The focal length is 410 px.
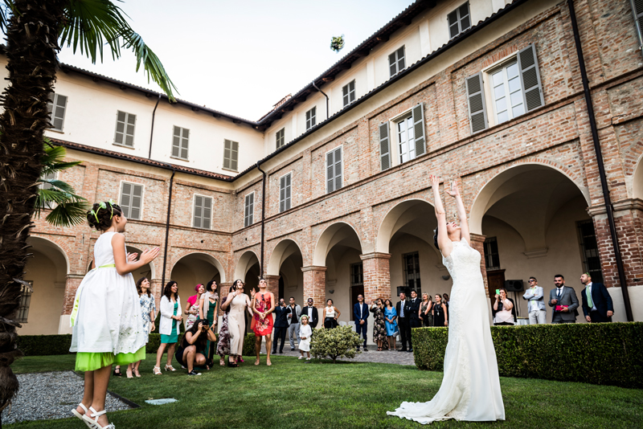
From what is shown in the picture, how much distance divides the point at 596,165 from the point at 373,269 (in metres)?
7.43

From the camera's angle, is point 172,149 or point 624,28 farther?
point 172,149

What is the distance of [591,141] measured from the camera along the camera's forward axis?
922cm

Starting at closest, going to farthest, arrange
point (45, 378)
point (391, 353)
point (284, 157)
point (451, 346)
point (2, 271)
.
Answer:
1. point (2, 271)
2. point (451, 346)
3. point (45, 378)
4. point (391, 353)
5. point (284, 157)

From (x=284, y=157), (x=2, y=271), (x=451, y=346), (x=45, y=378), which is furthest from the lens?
(x=284, y=157)

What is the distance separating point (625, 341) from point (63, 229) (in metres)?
20.8

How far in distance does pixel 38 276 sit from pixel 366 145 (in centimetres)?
1767

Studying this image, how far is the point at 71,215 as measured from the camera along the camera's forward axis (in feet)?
35.7

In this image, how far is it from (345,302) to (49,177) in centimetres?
1530

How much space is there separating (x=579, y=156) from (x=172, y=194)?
1876 cm

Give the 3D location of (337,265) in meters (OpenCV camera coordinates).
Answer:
(0.86, 2.82, 22.88)

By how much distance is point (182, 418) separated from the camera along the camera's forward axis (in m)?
3.92

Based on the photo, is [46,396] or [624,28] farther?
[624,28]

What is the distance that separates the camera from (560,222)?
13.8 metres

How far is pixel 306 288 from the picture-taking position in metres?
17.5

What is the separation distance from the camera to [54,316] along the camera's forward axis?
2088 cm

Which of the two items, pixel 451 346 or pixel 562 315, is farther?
pixel 562 315

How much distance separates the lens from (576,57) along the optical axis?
978cm

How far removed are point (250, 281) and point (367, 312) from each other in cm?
1495

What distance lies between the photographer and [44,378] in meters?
7.70

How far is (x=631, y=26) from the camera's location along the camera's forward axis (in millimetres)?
8961

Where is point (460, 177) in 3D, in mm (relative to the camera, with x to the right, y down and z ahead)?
(4028, -1080, 11977)

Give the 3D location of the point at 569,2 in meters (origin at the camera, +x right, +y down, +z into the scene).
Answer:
(5.96, -5.09, 9.97)
